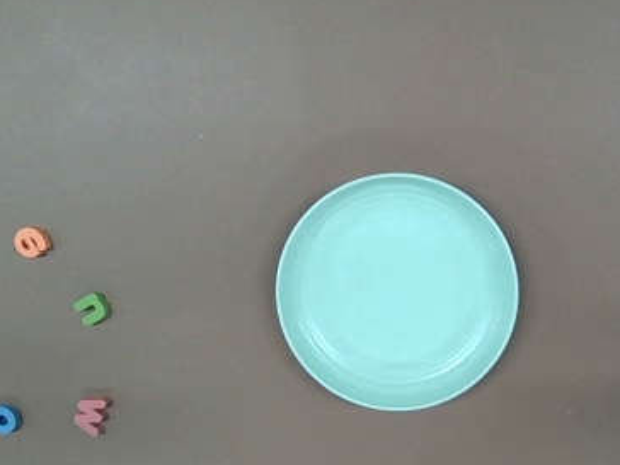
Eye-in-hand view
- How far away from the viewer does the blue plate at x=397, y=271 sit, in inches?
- About 21.9 inches
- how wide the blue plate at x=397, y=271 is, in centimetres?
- About 19.7 centimetres
